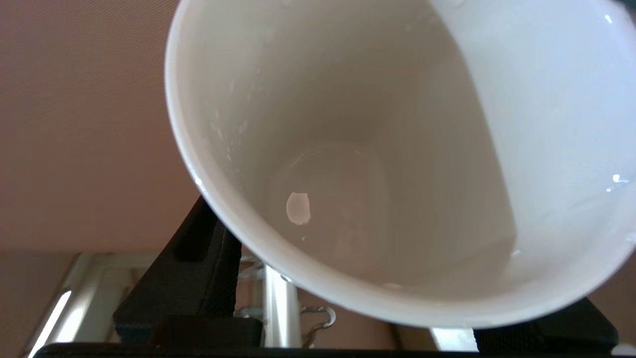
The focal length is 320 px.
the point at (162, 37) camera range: 27.2 centimeters
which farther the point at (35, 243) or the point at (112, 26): The point at (35, 243)
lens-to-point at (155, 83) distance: 29.7 centimeters
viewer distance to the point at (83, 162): 33.7 centimeters
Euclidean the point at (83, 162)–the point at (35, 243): 13.7 centimeters
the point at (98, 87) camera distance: 29.1 centimeters
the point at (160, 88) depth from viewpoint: 30.2 centimeters
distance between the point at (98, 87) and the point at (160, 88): 5.3 centimeters
